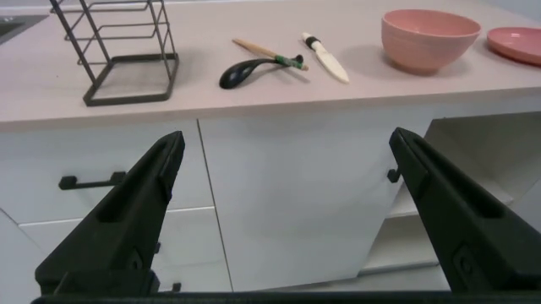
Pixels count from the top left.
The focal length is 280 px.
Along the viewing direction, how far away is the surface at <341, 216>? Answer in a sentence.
The surface at <341, 216> sits 628 mm from the camera.
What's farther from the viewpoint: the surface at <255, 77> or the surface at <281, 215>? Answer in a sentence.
From the camera's viewpoint, the farther of the surface at <255, 77> and the surface at <281, 215> is the surface at <281, 215>.
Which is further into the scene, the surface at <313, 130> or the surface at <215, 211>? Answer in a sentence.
Between the surface at <313, 130> and the surface at <215, 211>, the one lying at greater depth is the surface at <215, 211>.
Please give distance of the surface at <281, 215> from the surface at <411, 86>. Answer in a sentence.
A string stretched from the surface at <281, 215> to the surface at <411, 86> would measure 348 mm.
